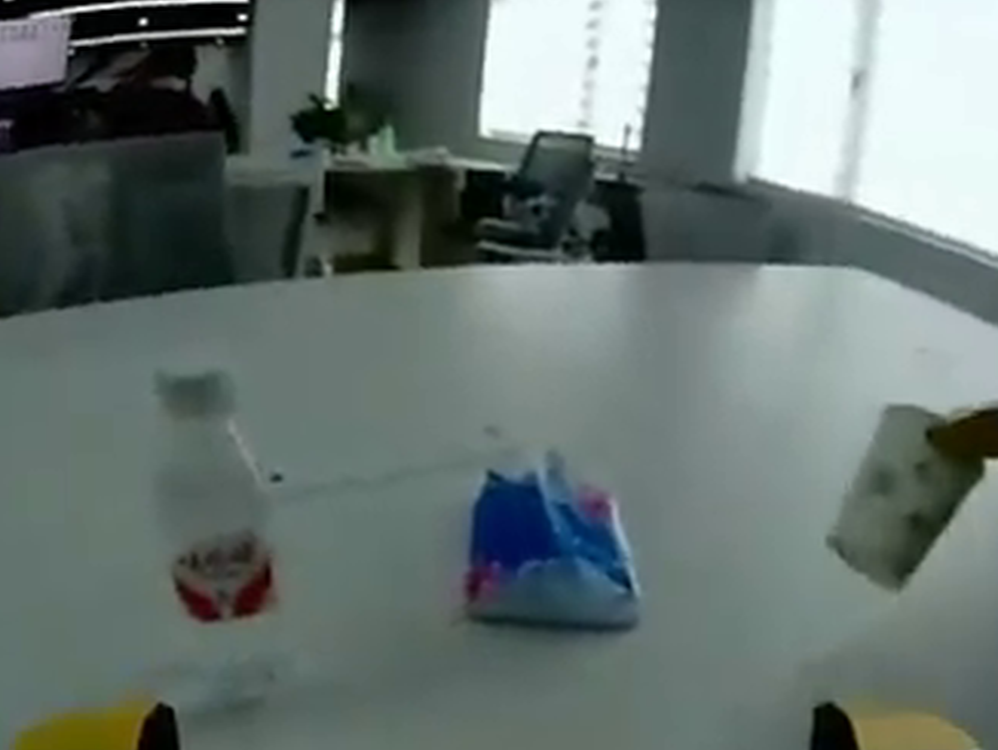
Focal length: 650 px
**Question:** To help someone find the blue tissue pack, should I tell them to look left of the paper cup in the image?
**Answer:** yes

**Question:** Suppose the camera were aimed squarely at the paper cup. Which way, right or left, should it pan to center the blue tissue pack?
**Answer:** left

